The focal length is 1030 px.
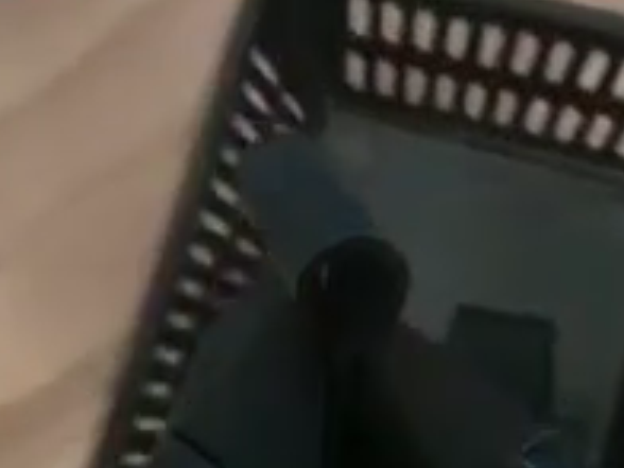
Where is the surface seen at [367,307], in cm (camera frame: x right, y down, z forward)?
(0.5, 0.7, 10.1)

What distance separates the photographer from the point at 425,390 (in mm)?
85

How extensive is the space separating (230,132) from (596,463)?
107mm

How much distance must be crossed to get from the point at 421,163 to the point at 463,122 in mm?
14

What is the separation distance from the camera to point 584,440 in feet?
0.76

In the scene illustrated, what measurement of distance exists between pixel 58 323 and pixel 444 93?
4.18 inches

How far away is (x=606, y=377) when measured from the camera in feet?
0.77

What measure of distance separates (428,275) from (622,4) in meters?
0.08

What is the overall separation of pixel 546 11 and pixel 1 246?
141mm

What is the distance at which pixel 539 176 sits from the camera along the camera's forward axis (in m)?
0.24

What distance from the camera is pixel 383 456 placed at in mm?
84

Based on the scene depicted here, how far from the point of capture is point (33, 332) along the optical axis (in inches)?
9.74

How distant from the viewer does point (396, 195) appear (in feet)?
0.80

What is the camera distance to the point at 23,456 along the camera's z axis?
243 mm

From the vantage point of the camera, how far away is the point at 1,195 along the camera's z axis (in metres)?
0.25

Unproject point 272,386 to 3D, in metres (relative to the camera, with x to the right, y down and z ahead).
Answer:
(-0.003, 0.012, 0.085)

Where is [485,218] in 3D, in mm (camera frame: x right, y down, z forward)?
(39, -4, 242)
